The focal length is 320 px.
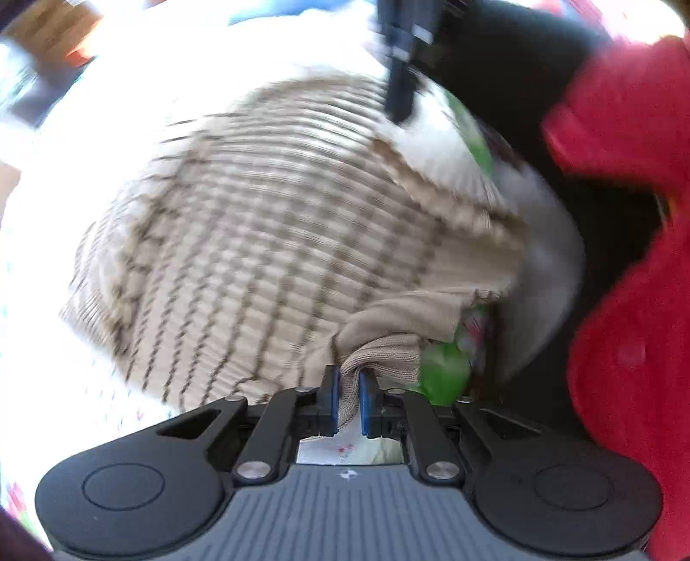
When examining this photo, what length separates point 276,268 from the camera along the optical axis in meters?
0.24

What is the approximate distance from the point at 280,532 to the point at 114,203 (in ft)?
1.49

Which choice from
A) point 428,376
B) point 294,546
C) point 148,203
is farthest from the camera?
point 148,203

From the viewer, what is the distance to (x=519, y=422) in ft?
0.25

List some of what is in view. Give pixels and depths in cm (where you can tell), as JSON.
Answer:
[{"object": "sweater", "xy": [268, 241], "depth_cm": 25.3}, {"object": "red garment", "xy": [650, 331]}]

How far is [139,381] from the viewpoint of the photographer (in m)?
0.26

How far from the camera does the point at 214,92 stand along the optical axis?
13.05 inches

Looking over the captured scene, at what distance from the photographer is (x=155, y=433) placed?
2.65 inches

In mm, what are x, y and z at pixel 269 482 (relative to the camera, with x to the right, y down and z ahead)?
(-16, 37, 57)

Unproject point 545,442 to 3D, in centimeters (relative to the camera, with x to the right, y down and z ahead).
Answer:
(4.8, 3.5, 6.1)

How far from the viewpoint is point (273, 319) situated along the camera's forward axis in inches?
9.29

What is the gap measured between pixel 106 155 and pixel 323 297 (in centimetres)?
49.4

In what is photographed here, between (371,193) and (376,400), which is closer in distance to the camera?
(376,400)

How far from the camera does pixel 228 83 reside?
327mm

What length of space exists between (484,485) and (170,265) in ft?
1.02

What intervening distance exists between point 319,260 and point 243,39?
1.287 feet

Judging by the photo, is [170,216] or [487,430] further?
[170,216]

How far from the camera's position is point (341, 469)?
60mm
